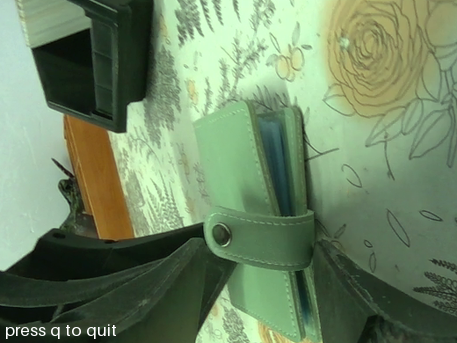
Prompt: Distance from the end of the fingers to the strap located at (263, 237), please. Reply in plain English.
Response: I estimate 0.2 in.

